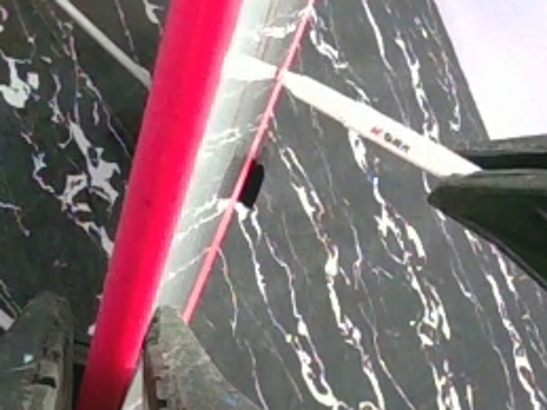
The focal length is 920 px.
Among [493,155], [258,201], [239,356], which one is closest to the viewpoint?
[493,155]

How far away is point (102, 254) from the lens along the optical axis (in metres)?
0.373

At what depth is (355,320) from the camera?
527 mm

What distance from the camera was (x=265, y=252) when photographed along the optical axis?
47.4 cm

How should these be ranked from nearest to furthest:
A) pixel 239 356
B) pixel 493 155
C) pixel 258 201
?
pixel 493 155 < pixel 239 356 < pixel 258 201

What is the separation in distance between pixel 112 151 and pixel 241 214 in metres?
0.092

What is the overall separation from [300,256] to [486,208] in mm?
184

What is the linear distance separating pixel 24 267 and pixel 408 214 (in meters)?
0.348

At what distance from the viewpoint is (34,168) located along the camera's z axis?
35.5 cm

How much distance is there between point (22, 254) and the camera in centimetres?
33.4

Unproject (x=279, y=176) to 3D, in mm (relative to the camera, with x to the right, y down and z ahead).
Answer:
(1, -16, 510)

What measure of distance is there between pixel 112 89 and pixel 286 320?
146 mm

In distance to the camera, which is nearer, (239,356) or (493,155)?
(493,155)

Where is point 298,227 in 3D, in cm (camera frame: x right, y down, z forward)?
(1.2, 1.2, 50.9)

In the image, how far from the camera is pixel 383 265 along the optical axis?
576 mm

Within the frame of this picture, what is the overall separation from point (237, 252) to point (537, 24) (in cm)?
45.8

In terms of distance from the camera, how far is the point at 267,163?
50.5 cm

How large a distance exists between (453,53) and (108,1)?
17.08 inches

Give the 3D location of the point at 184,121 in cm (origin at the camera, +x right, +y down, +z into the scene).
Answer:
(-0.9, -0.8, 9.0)

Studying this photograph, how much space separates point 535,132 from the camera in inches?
32.29

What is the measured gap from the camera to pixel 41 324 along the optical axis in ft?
0.404
